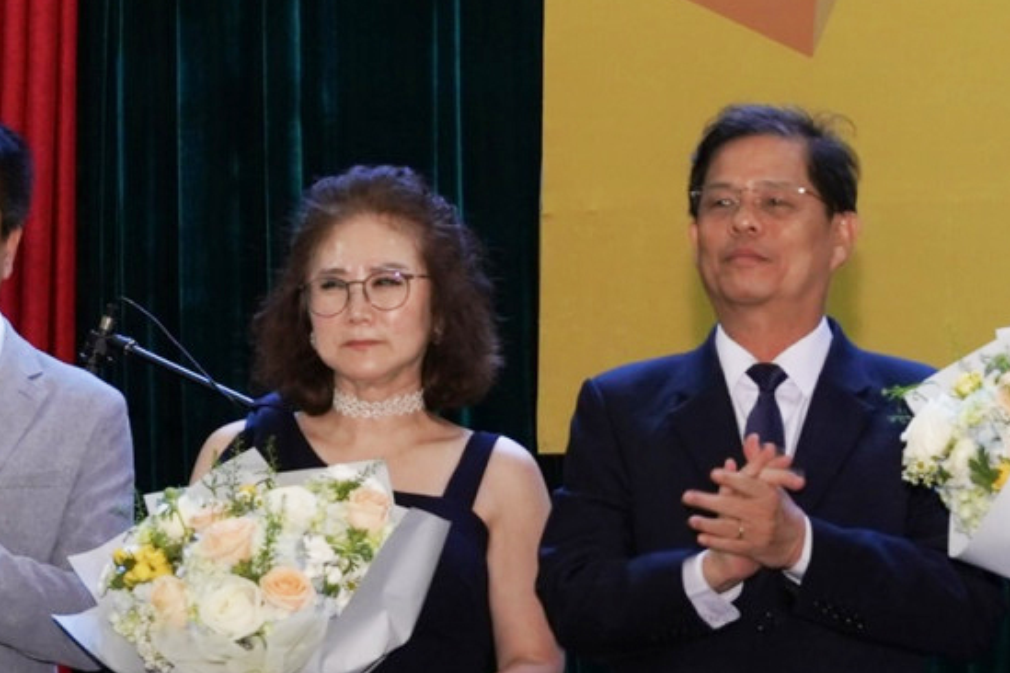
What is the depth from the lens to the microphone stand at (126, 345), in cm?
516.4
